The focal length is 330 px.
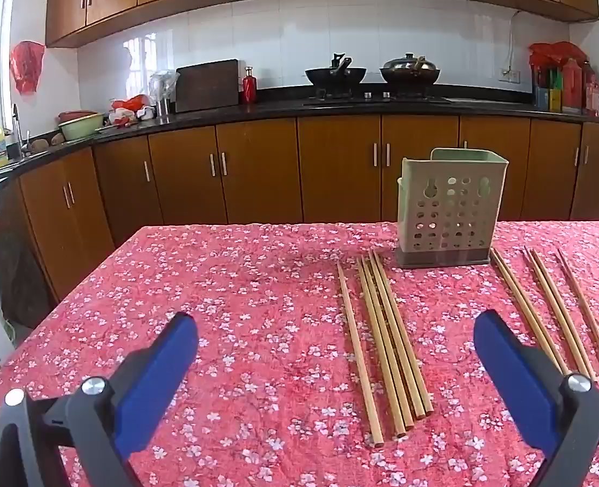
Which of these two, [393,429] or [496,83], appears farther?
[496,83]

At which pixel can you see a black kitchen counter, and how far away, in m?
[394,103], 1.387 m

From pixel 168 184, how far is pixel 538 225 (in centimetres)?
158.3

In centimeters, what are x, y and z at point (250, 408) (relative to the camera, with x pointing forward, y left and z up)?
(24.3, 4.2, -13.2)

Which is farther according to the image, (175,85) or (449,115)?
(175,85)

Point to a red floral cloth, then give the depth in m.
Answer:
[257,411], 0.240 m

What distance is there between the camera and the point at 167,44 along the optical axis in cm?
177.8

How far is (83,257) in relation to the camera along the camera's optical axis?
148.5 cm

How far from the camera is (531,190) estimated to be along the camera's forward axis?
144.2 centimetres

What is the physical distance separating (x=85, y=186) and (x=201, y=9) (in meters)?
1.284

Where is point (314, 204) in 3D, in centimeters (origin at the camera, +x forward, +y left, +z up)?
(158.1, -6.9, 18.8)

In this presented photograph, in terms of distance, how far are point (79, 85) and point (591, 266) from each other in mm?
2923

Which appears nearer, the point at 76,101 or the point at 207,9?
the point at 207,9

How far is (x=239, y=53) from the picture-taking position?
5.854 feet

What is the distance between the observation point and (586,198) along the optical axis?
141.0cm

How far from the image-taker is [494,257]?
402 mm

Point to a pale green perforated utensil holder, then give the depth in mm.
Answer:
[452,210], 370 mm

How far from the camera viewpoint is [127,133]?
1491 mm

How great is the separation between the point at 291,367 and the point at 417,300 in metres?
0.161

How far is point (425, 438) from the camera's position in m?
0.199
